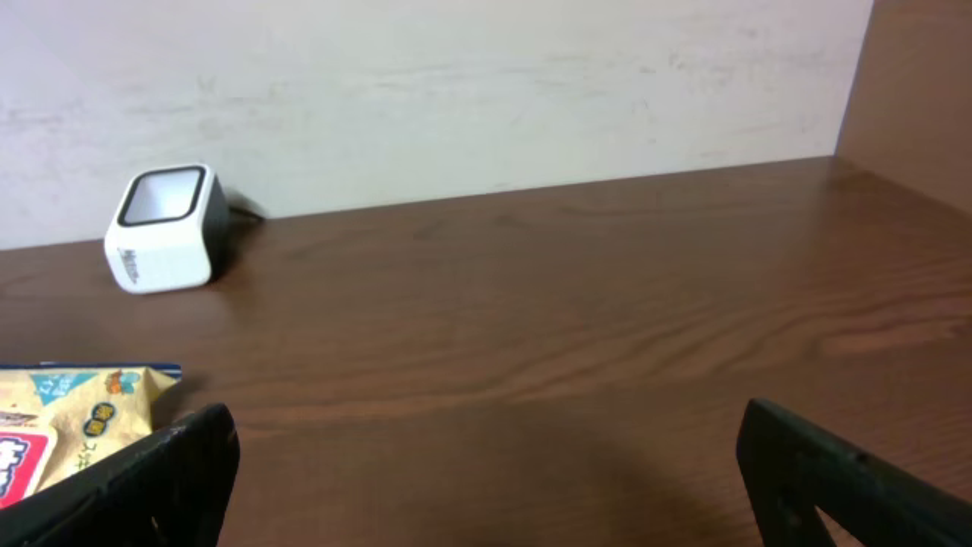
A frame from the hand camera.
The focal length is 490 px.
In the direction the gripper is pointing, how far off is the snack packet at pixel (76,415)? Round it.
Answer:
0.15 metres.
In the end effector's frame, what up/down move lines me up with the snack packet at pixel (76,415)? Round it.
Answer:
Down by 0.12 metres.
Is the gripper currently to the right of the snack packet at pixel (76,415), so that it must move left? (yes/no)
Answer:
Yes.
